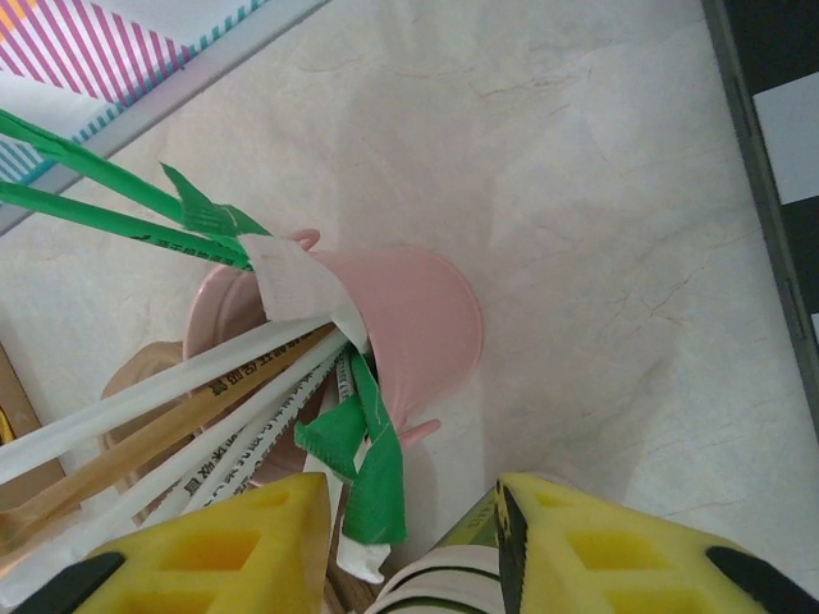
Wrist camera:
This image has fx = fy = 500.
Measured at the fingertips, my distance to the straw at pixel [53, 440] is 6.4 in.
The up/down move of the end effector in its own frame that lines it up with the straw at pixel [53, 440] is 2.1 in down.
